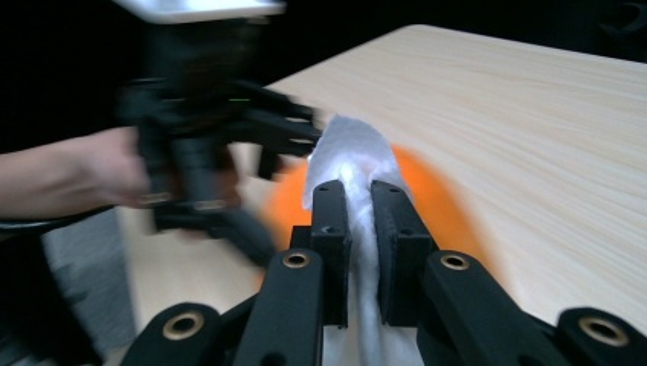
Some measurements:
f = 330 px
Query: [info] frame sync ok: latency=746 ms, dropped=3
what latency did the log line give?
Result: 746 ms
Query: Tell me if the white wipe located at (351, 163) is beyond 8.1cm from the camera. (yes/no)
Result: yes
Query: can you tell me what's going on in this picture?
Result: a black gripper holds a white wipe or tissue over a pale wooden table with a round orange thing on it, while a blurry hand and another black gripper are on the left.
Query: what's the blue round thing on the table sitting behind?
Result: the round thing on the table is orange, not blue, and it's behind the gripper's jaws.
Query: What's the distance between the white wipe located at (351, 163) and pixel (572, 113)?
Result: 34.8cm
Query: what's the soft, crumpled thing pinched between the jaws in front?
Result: a white wipe or tissue
